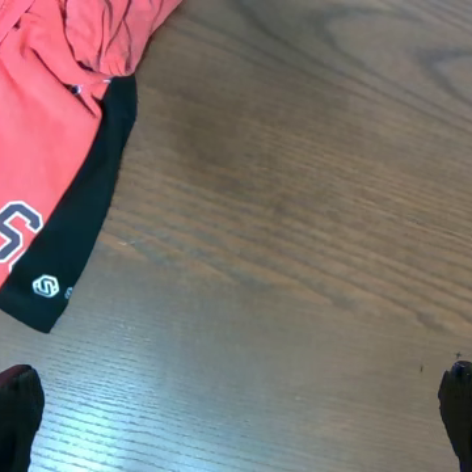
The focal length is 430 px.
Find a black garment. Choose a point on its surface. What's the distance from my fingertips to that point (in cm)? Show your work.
Where the fingertips would meet: pixel (239, 387), depth: about 9.5 cm
Black garment: pixel (34, 293), depth: about 32.4 cm
Ahead = object depth - fingertip depth = 32.4 - 9.5 = 22.9 cm
Right of the fingertips: about -15.9 cm
Down from the fingertips: about 0.9 cm
Total distance = sqrt(ahead^2 + right^2 + down^2) = sqrt(22.9^2 + (-15.9)^2 + 0.9^2) = 27.9 cm
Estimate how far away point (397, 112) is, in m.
0.40
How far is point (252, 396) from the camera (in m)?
0.35
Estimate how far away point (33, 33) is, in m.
0.31
